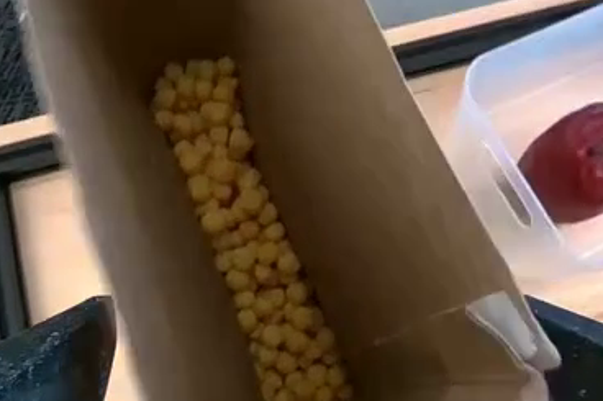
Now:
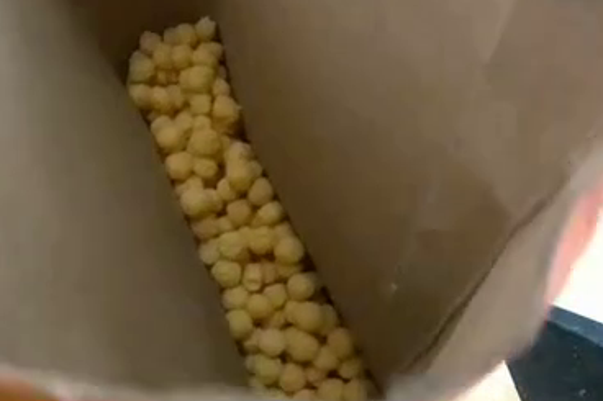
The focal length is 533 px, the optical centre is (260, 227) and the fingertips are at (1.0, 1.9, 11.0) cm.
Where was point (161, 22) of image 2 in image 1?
[185, 54]
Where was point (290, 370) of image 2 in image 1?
[285, 357]
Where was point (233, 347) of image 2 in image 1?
[242, 340]
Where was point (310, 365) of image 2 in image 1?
[301, 355]
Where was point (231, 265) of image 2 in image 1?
[242, 274]
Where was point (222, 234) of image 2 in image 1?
[235, 249]
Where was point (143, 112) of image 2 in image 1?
[167, 133]
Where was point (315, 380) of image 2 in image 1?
[304, 365]
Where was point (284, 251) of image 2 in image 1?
[285, 263]
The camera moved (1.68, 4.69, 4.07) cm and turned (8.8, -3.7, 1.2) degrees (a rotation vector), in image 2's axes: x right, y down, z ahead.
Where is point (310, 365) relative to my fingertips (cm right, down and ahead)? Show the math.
Match in image 1: (301, 355)
Lens distortion: small
Corrected for the turn = (301, 355) rotated by (-8.8, 3.7, -1.2) degrees = (343, 446)
Disparity in y = 446 - 365 = 81 px
Pixels from centre = 446 - 227 = 219 px
Depth = (focal length * move down - pixels from centre * move ahead) / disparity = (533 * 4.69 - 219 * 4.07) / 81 = (2499.77 - 891.33) / 81 = 1608.44 / 81 = 19.9 cm
Right of the camera = (x - centre x) * depth / focal length = (310 - 260) * 19.9 / 533 = 1.9 cm
Down from the camera = (y - centre y) * depth / focal length = (365 - 227) * 19.9 / 533 = 5.2 cm
From the fingertips = (right, down, depth) - fingertips = (1.9, 5.2, 19.9) - (1.0, 1.9, 11.0) = (0.9, 3.3, 8.9) cm
Between the fingers? no
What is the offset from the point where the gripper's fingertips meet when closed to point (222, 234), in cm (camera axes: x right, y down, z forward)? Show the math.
Match in image 1: (235, 249)
Lens distortion: small
Corrected for the turn = (235, 249) rotated by (-8.8, 3.7, -1.2) degrees = (271, 332)
Disparity in y = 332 - 234 = 98 px
Pixels from centre = 332 - 227 = 105 px
Depth = (focal length * move down - pixels from centre * move ahead) / disparity = (533 * 4.69 - 105 * 4.07) / 98 = (2499.77 - 427.35) / 98 = 2072.42 / 98 = 21.1 cm
Right of the camera = (x - centre x) * depth / focal length = (222 - 260) * 21.1 / 533 = -1.5 cm
Down from the camera = (y - centre y) * depth / focal length = (234 - 227) * 21.1 / 533 = 0.3 cm
From the fingertips = (right, down, depth) - fingertips = (-1.5, 0.3, 21.1) - (1.0, 1.9, 11.0) = (-2.5, -1.6, 10.1) cm
Between the fingers? no
